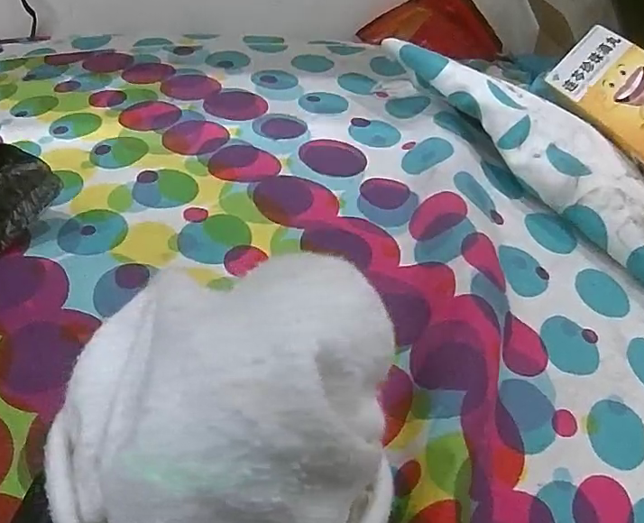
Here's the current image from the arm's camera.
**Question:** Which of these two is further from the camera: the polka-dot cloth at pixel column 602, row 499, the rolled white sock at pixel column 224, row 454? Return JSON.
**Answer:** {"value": "polka-dot cloth"}

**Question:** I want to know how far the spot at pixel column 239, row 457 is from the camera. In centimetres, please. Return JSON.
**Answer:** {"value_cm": 7}

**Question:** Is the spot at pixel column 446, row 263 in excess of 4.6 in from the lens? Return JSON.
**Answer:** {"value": true}

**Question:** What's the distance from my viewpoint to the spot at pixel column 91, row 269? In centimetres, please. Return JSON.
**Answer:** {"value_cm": 17}

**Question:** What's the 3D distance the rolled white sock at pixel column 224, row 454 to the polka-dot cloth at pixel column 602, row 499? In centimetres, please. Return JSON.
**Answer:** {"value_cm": 12}

